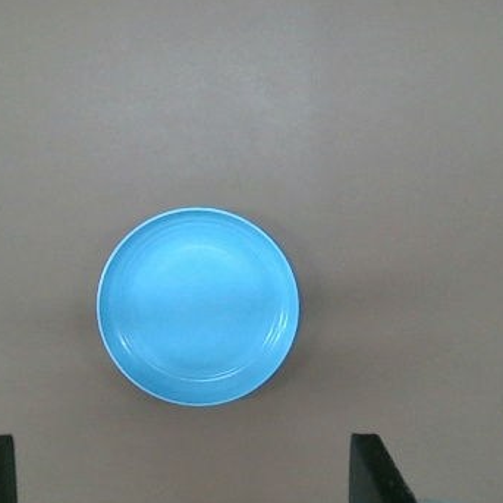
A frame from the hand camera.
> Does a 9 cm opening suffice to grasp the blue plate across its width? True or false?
false
